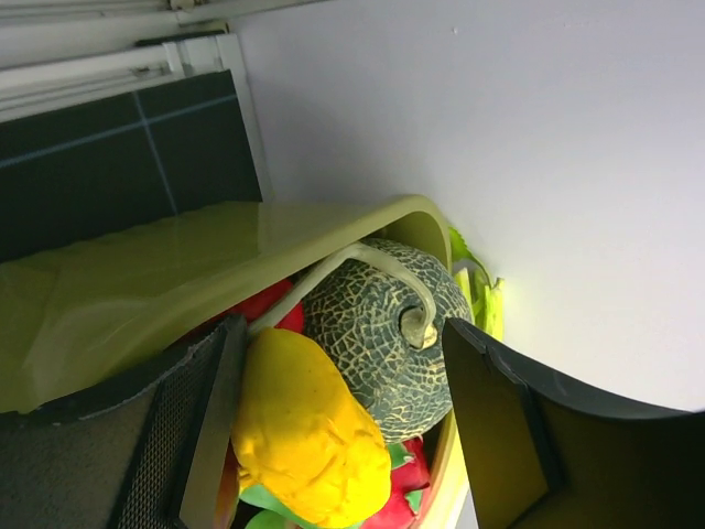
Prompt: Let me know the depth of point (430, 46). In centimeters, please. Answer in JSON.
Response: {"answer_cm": 26.1}

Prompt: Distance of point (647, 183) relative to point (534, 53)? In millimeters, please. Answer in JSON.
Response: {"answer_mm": 96}

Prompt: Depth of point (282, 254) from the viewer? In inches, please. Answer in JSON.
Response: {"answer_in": 5.9}

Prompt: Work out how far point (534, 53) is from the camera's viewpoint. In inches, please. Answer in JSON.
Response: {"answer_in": 9.3}

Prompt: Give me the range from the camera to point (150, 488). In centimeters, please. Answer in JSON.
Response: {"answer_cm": 7.7}

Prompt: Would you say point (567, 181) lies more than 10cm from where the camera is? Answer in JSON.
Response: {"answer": true}

